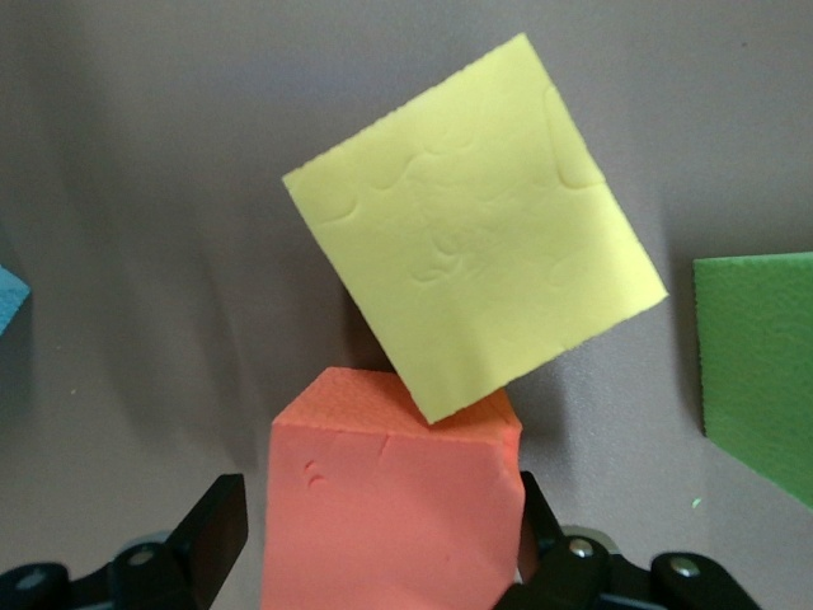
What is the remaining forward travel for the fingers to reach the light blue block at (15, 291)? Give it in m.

Approx. 0.012 metres.

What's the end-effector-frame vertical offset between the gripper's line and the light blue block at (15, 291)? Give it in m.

Up: 0.064 metres.

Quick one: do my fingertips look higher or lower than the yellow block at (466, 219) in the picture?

Lower.

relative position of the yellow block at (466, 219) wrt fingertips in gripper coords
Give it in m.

Right: 0.022 metres, up: 0.084 metres, back: 0.054 metres.

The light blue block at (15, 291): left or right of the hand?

Left.

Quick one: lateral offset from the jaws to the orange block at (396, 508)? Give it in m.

Right: 0.008 metres.

